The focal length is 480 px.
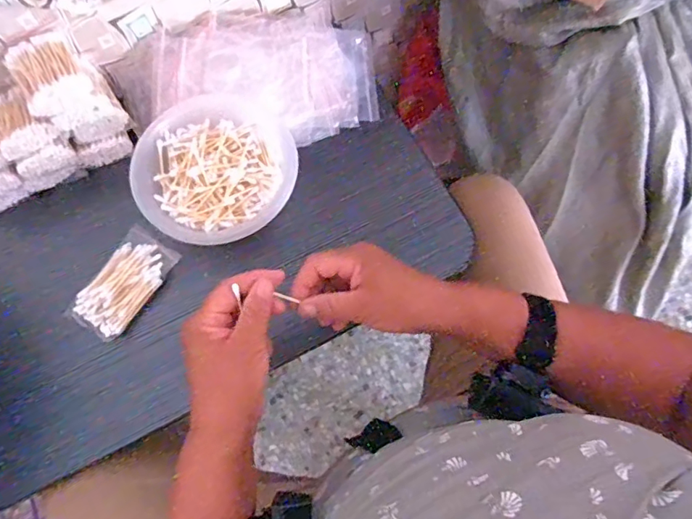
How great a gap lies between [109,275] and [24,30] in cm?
25.1

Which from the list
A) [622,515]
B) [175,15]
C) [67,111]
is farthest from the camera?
[175,15]

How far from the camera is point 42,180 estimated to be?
532 mm

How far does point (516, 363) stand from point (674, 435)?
111mm

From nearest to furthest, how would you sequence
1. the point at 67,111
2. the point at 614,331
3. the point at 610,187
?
the point at 614,331 < the point at 67,111 < the point at 610,187

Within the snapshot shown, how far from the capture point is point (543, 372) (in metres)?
0.383

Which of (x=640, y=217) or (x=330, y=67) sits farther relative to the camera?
(x=640, y=217)

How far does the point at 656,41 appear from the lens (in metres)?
0.539

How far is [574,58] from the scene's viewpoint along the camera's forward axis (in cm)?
53.0

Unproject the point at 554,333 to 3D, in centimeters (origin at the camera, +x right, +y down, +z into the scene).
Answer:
(16.6, 5.9, 38.6)

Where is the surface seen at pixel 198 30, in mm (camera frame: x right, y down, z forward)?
(-171, -267, 563)

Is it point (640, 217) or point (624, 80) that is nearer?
point (624, 80)

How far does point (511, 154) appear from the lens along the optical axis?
0.684 metres

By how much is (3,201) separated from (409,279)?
0.457 meters

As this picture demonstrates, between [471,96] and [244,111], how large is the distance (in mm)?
337

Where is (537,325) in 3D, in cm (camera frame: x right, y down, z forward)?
(15.4, 5.3, 39.1)

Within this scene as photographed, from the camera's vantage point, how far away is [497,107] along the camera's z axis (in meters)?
0.663

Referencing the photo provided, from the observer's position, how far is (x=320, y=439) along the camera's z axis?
3.068 ft

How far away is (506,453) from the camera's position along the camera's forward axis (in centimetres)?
30.1

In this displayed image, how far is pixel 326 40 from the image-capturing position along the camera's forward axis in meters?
0.572

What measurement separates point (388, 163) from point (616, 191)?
1.013 ft

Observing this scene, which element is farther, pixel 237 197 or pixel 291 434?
pixel 291 434

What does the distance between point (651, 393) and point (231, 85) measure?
0.494m
